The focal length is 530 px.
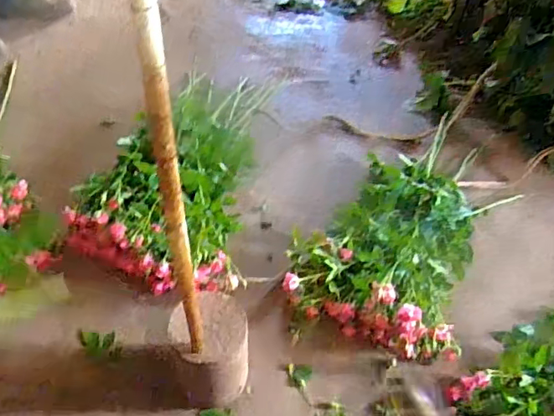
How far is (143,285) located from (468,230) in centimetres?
70.8

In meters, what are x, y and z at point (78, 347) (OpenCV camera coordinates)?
(-0.375, 0.264, 1.002)

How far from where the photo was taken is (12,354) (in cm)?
98.8

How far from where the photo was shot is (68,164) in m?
1.812

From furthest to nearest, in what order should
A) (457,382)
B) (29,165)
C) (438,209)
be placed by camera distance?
1. (29,165)
2. (438,209)
3. (457,382)

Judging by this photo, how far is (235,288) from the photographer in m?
1.028

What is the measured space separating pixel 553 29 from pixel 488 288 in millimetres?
750

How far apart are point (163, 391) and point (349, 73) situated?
110.0 cm

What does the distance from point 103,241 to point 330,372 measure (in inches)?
20.08

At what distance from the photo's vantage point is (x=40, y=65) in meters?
1.755

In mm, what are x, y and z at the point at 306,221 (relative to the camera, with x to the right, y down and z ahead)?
(65, 29, 1181)

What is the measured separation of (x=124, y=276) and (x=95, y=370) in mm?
185

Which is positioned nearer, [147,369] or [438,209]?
[147,369]

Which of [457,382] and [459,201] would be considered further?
[459,201]

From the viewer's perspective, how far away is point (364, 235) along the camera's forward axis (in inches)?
43.66

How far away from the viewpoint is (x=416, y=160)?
4.351ft

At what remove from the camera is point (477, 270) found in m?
1.162

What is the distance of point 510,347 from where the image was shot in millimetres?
994

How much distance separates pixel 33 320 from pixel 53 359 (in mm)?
90

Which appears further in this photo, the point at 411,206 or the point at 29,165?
the point at 29,165

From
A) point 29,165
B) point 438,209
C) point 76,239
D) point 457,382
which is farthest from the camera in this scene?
point 29,165

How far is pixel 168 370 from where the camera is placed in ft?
3.149

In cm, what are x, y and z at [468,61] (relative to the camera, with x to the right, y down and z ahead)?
(56.6, -43.1, 157.5)
